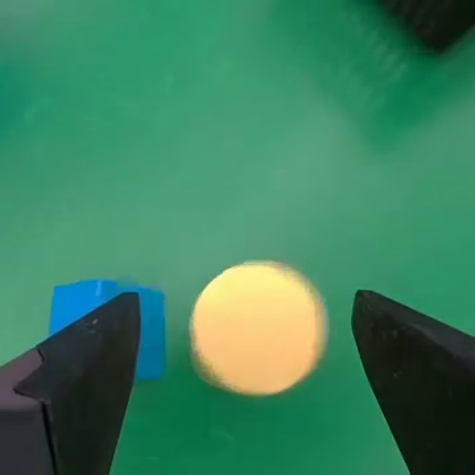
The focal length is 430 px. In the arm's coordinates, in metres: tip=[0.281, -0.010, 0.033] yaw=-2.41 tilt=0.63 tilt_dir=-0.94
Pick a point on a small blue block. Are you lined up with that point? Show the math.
Small blue block: at (151, 335)
Going straight down, the gripper lands at: (227, 327)
Offset right in the image ~ -0.025 m
Offset up in the image ~ -0.003 m
Image right, in the arm's axes = (cos(yaw), sin(yaw)) = (cos(-2.41), sin(-2.41)) = (-0.744, -0.668)
Image up, in the arm's axes = (-sin(yaw), cos(yaw)) = (0.668, -0.744)
Move = offset right * image right + offset up * image up = -0.025 * (-0.744, -0.668) + (-0.003) * (0.668, -0.744) = (0.017, 0.019) m
Goal = tip + move = (0.281, -0.010) + (0.017, 0.019) = (0.298, 0.009) m
Length of the move = sqrt(0.017**2 + 0.019**2) = 0.025 m
Lined up (within 0.02 m)? 0.025 >= 0.02, so no
